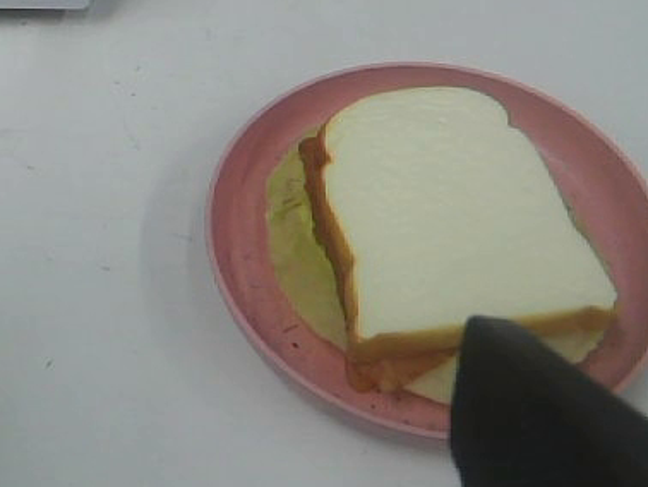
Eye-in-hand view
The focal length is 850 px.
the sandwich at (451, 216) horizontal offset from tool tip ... Right 10.7 cm.
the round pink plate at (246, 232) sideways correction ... Right 1.9 cm.
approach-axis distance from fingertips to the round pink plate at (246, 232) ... 27.8 cm.
